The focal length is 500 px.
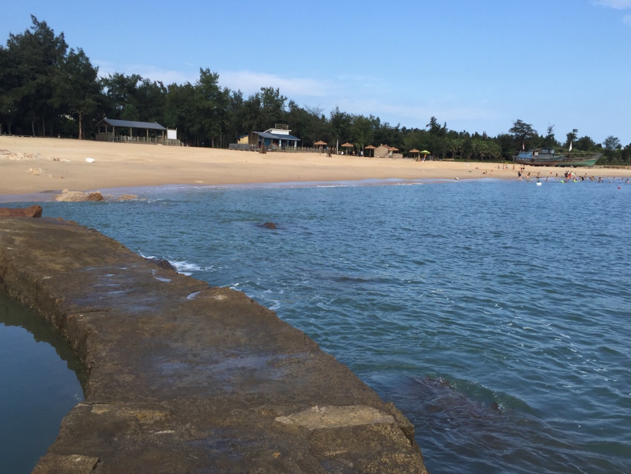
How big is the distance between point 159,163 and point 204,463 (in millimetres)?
35939

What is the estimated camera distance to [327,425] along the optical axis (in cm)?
347

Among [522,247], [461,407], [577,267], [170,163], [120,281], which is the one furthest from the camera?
[170,163]

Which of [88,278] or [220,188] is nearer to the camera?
[88,278]

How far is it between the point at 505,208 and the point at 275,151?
1484 inches

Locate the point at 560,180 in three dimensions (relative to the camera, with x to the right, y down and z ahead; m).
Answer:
(31.78, -7.34, 64.94)

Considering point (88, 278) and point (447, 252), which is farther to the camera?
point (447, 252)

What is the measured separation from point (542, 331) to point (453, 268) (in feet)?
15.6

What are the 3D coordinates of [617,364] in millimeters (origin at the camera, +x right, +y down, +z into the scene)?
(4565, 1918, 7543)

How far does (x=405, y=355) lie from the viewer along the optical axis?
7.39 metres

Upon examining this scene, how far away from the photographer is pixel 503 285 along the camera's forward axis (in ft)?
39.0

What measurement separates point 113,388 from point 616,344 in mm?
7968

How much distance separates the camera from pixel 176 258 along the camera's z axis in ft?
41.3

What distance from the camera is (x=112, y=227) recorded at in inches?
635

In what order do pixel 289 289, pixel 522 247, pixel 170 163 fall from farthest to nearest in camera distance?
pixel 170 163 → pixel 522 247 → pixel 289 289

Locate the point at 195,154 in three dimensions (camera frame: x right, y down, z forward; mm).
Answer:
(-11017, -7595, 46256)

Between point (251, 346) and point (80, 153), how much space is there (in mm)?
36601

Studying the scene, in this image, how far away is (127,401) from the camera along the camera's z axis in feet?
12.3

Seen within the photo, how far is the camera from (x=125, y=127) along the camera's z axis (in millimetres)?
62281

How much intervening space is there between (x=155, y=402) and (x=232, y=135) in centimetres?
7645

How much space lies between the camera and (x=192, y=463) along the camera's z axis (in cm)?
301

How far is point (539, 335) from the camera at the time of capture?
860 centimetres
